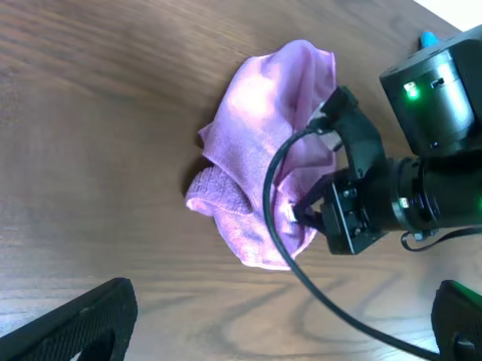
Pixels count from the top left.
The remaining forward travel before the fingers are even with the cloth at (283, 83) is 12.6 in.
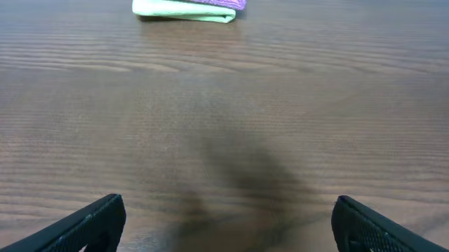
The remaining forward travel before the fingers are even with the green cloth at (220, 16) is 12.9 in.
